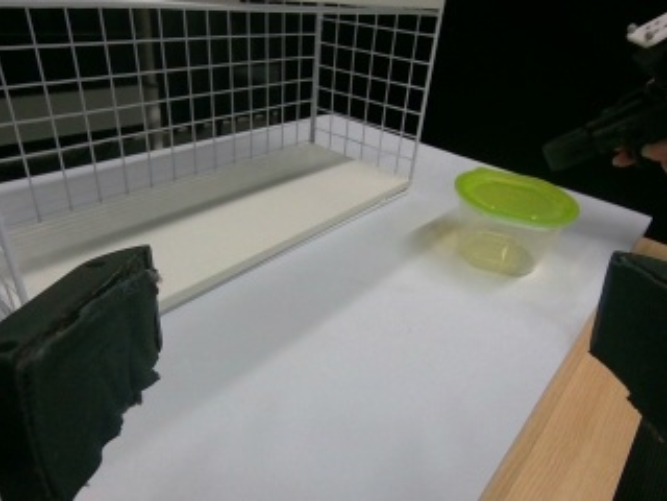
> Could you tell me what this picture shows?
A clear plastic container with a green lid sits on a white surface near a white wire-grid rack, with dark gripper fingers at the sides of the view.
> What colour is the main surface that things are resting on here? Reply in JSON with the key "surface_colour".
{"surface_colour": "white"}
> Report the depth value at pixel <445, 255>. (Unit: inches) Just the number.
16.0
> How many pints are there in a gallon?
Eight pints
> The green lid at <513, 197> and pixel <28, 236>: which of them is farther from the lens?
green lid at <513, 197>
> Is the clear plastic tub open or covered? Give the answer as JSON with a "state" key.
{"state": "covered"}
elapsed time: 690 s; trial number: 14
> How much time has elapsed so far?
The elapsed time is 690 s.
